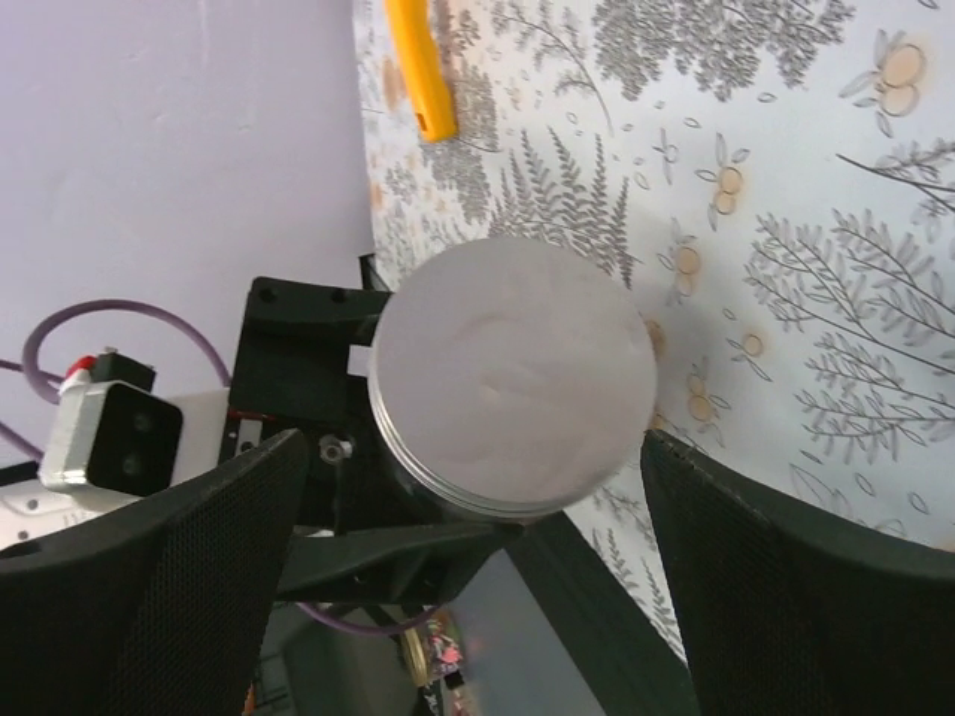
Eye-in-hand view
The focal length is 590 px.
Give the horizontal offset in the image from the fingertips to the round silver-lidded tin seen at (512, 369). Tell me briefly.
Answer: Around 1.1 cm right.
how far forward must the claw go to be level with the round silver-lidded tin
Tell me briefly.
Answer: Approximately 2.5 cm.
